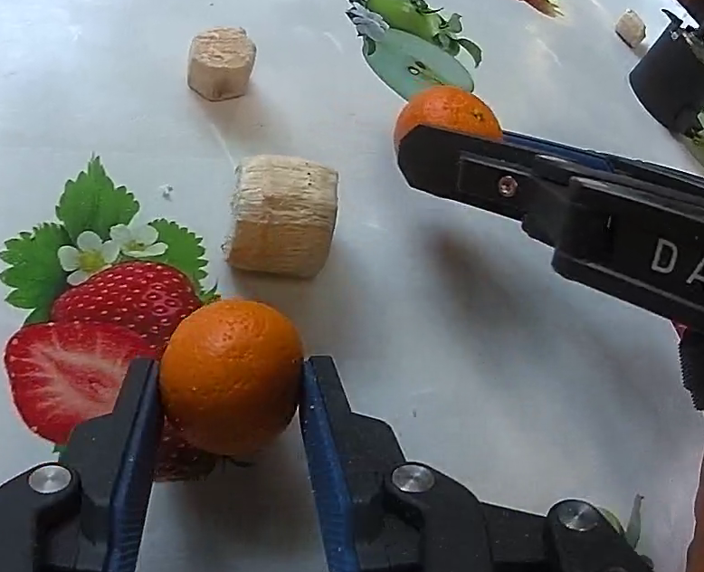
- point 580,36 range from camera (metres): 0.350
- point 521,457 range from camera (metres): 0.170
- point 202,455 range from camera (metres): 0.131
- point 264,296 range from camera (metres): 0.158
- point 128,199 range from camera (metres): 0.153
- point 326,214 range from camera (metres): 0.142
